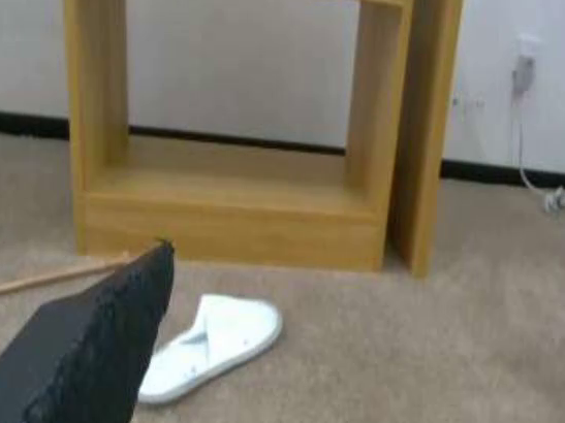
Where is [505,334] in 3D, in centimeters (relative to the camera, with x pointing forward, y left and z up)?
(82.1, -39.3, -16.2)

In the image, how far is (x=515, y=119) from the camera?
1.575 meters

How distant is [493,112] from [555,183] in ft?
1.019

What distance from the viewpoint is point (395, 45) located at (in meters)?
0.902

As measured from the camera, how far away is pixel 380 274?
0.973 meters

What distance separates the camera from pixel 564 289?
986mm

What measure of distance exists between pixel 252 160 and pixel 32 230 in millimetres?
465

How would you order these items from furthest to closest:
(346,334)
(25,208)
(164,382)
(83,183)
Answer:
(25,208)
(83,183)
(346,334)
(164,382)

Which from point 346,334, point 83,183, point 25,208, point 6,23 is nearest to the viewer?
point 346,334

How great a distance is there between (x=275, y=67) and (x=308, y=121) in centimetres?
15.5

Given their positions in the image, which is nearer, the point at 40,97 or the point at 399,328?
the point at 399,328

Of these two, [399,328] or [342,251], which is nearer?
[399,328]

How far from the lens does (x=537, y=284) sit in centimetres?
100.3

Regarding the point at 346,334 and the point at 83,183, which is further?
the point at 83,183

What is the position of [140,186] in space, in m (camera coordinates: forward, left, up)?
(0.981, 0.265, 0.034)

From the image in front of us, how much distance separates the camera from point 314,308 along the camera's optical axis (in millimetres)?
841

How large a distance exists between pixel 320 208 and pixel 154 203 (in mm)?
308

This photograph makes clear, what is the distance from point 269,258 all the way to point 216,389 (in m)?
0.328

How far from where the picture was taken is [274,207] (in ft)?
3.111

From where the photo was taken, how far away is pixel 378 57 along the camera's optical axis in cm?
100.7

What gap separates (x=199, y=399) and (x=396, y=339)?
32.6 centimetres

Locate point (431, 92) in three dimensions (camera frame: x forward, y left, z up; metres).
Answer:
(0.925, -0.283, 0.170)

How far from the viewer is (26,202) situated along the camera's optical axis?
1116mm
